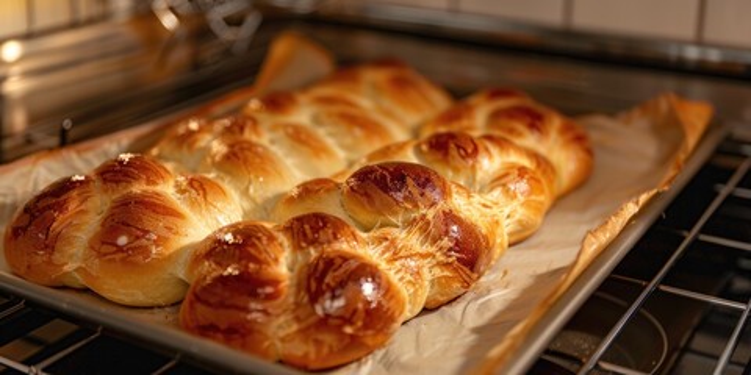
The camera is separated from the baked pastry at (384, 233) by 100.7 cm.
